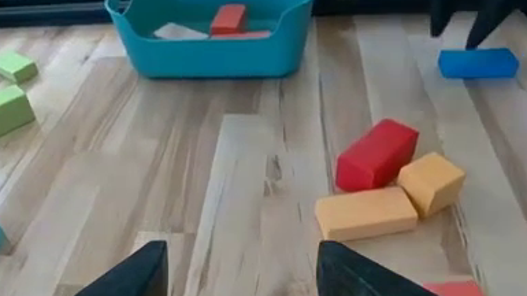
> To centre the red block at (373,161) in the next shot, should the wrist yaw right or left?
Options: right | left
right
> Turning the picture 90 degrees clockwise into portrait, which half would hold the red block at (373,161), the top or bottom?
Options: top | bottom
bottom
